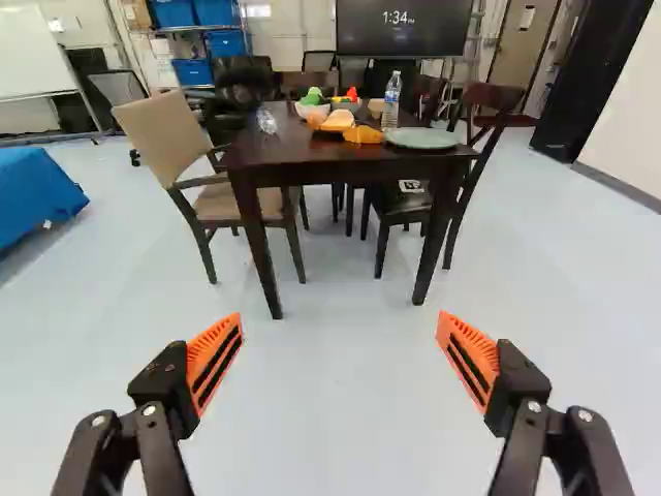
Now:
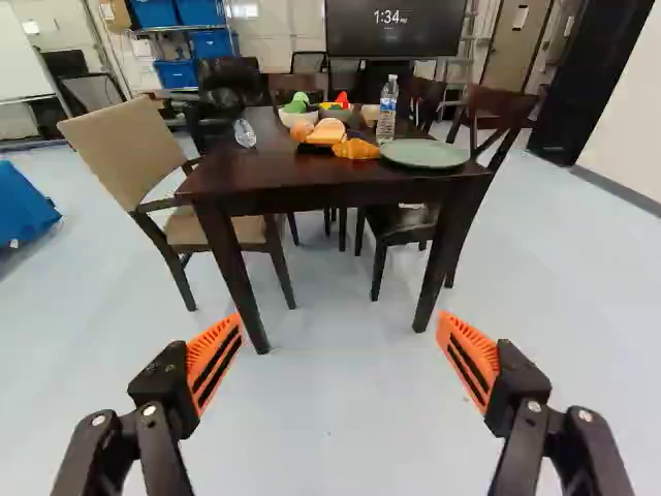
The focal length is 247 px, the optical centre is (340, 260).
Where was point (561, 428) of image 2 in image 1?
on the gripper
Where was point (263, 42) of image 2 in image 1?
[276, 42]
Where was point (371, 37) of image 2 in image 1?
[379, 37]
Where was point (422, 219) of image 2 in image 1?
[421, 202]
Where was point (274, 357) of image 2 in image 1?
[287, 323]
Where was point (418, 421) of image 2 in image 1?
[415, 376]
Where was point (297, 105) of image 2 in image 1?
[312, 98]
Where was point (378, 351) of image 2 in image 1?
[380, 320]
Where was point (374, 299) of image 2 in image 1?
[377, 276]
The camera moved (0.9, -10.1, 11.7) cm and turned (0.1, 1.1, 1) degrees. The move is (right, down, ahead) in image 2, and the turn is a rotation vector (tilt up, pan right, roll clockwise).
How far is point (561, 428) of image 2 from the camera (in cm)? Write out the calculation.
Same point in image 1: it moves with the camera, so can't triangulate
Depth by eye ≈ 9.9 cm
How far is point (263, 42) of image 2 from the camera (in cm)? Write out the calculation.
Same point in image 1: (276, 42)
Lens distortion: too large to triangulate
Depth by eye ≈ 317.4 cm
